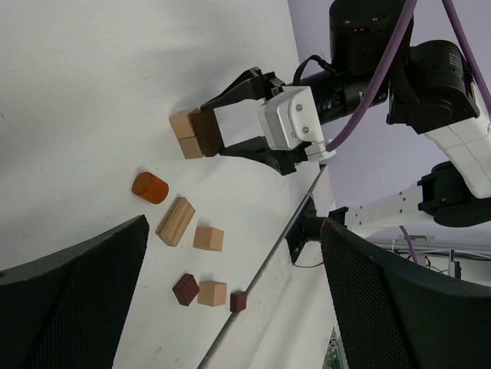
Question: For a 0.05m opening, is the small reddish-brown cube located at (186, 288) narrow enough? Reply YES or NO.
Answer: YES

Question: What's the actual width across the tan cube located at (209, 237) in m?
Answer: About 0.040m

